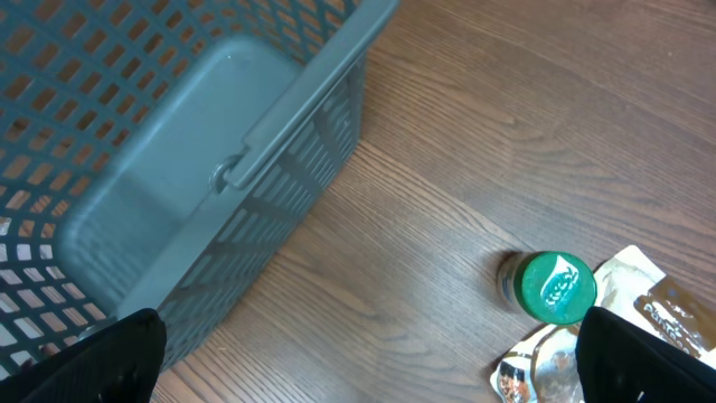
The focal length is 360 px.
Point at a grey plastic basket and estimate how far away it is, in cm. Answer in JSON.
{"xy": [180, 102], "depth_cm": 44.5}
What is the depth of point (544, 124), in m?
0.435
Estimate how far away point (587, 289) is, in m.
0.318
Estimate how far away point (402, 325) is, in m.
0.412
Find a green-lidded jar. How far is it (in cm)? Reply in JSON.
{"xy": [545, 279], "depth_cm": 32.4}
